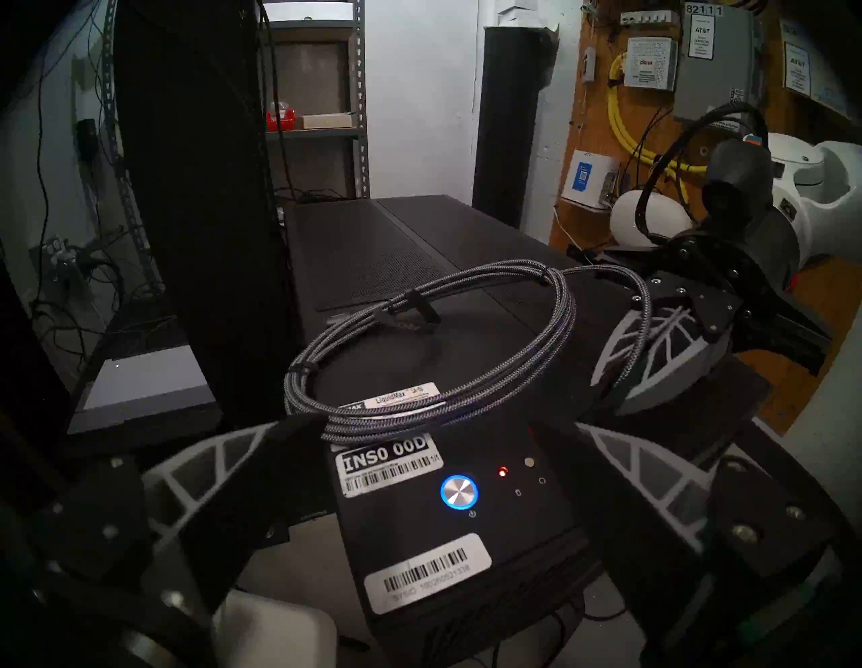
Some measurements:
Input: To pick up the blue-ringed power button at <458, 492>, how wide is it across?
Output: That'd be about 1.7 centimeters.
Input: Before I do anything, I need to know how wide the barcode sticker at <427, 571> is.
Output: Just about 1.6 centimeters.
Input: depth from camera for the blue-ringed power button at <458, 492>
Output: 15.2 centimeters or so.
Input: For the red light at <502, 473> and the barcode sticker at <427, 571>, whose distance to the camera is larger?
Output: Probably the red light.
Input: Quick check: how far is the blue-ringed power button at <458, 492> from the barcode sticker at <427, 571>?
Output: Somewhere around 3.9 centimeters.
